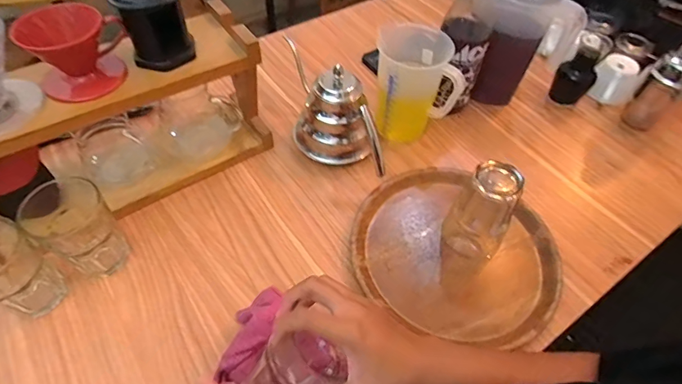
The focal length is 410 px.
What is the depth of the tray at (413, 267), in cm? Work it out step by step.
Opposite edges: (350, 258), (560, 258)
Real size ≈ 31.0 cm
Size in the image = 560 - 350 = 210 px
Distance from the camera = focal length · real size / size in the image = 410 · 31.0 / 210 = 60.5 cm
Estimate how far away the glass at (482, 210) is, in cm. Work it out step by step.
Opposite edges: (506, 163), (461, 255)
Real size ≈ 14.3 cm
Size in the image = √((506 - 461)² + (255 - 163)²) = 102 px
Distance from the camera = focal length · real size / size in the image = 410 · 14.3 / 102 = 57.5 cm
